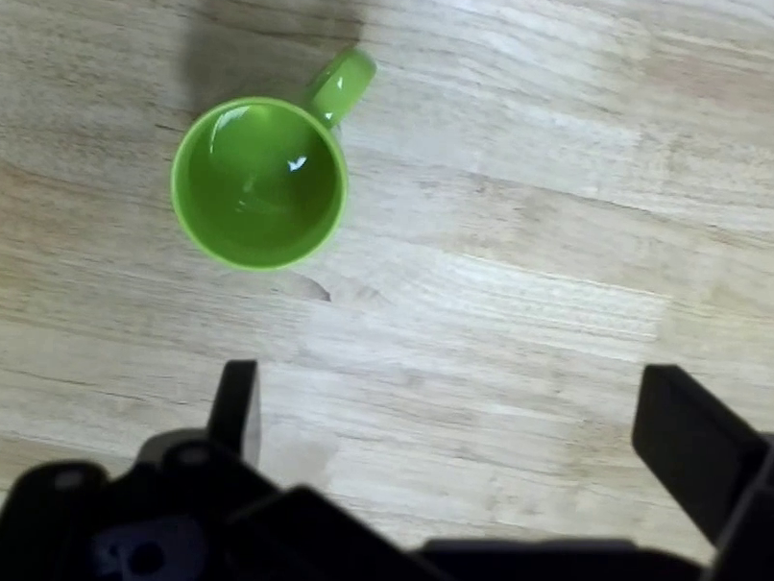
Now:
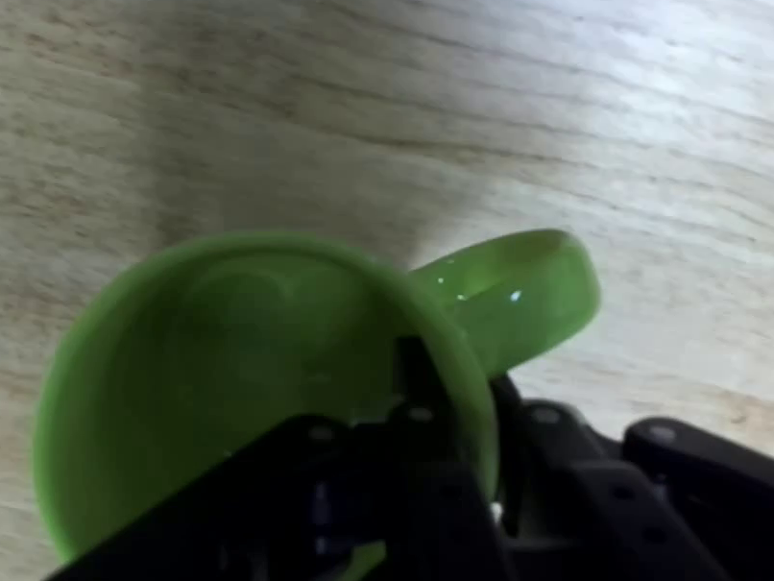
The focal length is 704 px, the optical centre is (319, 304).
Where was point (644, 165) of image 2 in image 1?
[416, 42]
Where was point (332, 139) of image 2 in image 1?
[240, 33]
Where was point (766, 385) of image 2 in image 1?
[494, 168]
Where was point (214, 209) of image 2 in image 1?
[176, 78]
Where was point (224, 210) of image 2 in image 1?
[182, 78]
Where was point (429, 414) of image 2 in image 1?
on the gripper
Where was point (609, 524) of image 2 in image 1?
on the gripper
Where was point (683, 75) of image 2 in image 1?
out of view
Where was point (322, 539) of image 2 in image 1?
on the gripper
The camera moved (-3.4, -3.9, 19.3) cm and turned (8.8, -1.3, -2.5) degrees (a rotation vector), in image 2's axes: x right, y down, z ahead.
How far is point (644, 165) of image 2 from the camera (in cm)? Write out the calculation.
Match in image 1: (416, 42)
Lens distortion: small
With the camera's turn undone = (416, 42) rotated by (-8.8, 1.3, 2.5) degrees = (436, 163)
Disparity in x = 436 - 644 = -208 px
Pixels from centre = 436 - 319 = 117 px
Depth = (focal length * move right - pixels from centre * move ahead) / disparity = (704 * (-3.4) - 117 * 19.3) / (-208) = (-2393.6 - 2258.1) / (-208) = -4651.7 / (-208) = 22.4 cm
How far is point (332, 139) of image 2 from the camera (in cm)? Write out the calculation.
Match in image 1: (240, 33)
Lens distortion: small
With the camera's turn undone = (240, 33) rotated by (-8.8, 1.3, 2.5) degrees = (268, 149)
Disparity in x = 268 - 332 = -64 px
Pixels from centre = 268 - 319 = -51 px
Depth = (focal length * move right - pixels from centre * move ahead) / disparity = (704 * (-3.4) - (-51) * 19.3) / (-64) = (-2393.6 - (-984.3)) / (-64) = -1409.3 / (-64) = 22.0 cm
